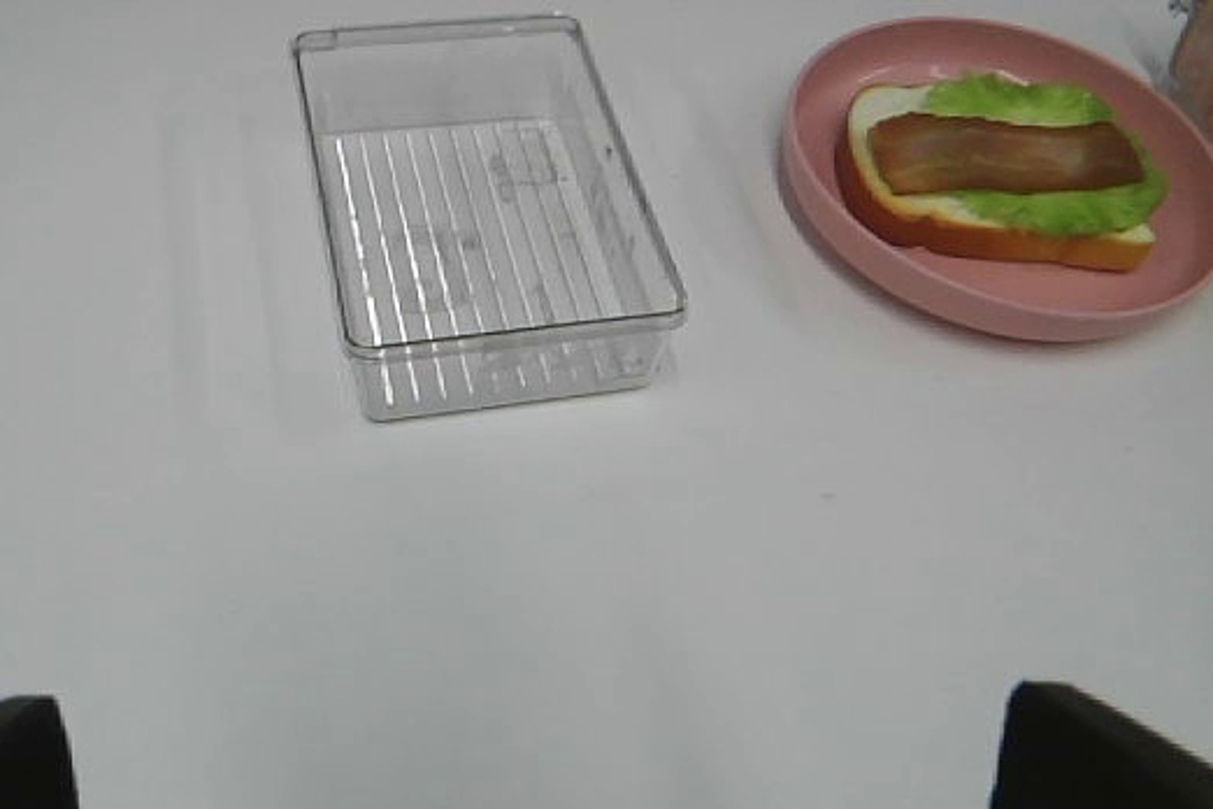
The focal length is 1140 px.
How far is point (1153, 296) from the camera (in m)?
0.514
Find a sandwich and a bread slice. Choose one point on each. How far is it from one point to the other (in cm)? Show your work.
Sandwich: pixel (991, 166), depth ≈ 52.2 cm
Bread slice: pixel (935, 224), depth ≈ 51.3 cm
Difference in the image plane ≈ 3.9 cm
Depth difference = 52.2 − 51.3 = 0.9 cm
Straight-line distance = √(difference in the image plane² + depth difference²) = √(3.9² + 0.9²) = 4.0 cm
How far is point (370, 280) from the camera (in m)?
0.496
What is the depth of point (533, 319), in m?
0.491
